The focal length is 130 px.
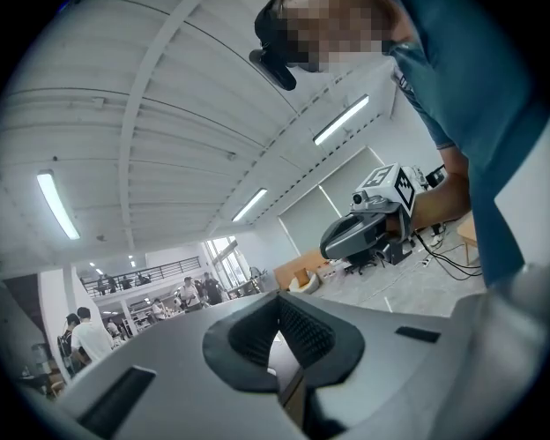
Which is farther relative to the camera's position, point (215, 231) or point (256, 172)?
point (215, 231)

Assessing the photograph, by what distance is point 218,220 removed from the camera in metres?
3.104

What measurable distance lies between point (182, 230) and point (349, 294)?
12.784ft

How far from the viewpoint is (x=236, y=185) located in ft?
8.400

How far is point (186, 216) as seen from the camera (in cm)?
248.7

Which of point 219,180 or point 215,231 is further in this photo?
point 215,231

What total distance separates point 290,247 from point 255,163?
3.031 m

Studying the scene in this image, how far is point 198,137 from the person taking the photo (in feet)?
4.315

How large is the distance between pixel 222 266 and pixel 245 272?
1.100 meters

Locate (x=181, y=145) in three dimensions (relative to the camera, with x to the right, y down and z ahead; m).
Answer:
(-1.106, -0.887, 1.264)

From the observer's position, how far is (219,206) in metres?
2.887

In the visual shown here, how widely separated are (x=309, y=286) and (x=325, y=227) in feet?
5.744

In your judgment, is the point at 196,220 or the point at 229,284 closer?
the point at 196,220

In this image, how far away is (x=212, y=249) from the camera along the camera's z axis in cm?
543.8

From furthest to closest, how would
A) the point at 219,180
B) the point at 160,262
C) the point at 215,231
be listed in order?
the point at 160,262
the point at 215,231
the point at 219,180

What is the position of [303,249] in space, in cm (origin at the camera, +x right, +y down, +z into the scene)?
(95.8, 97.2, 432.2)

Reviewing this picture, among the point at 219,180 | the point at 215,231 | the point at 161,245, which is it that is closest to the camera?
the point at 219,180

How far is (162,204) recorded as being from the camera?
1.811 m

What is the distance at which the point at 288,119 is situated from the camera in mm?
1708

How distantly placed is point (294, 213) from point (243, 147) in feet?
9.512

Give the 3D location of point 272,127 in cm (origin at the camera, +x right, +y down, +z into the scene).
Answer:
(-2.8, -136.0, 172.9)

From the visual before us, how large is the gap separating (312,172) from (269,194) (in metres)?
1.439

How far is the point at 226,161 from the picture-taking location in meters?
1.885
